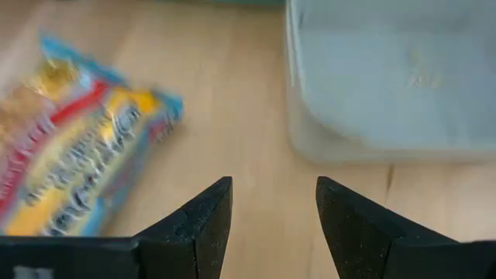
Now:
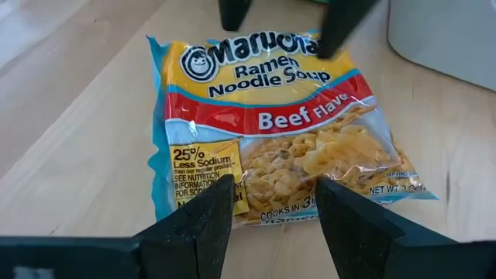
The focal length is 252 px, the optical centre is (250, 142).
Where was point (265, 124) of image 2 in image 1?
hidden
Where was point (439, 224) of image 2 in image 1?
hidden
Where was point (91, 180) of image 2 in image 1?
hidden
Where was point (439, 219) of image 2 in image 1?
hidden
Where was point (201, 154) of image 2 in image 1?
hidden
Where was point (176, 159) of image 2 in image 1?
hidden
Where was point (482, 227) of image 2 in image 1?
hidden
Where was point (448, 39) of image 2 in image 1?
[369, 76]
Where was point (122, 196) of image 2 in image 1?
hidden
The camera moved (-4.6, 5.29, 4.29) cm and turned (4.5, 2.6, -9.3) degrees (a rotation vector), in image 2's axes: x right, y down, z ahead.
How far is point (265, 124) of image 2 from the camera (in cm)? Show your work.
Match in image 1: hidden, so can't triangulate
Depth by eye ≈ 12.1 cm
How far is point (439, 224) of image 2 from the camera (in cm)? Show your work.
Match in image 1: hidden, so can't triangulate
Depth by eye ≈ 12.8 cm
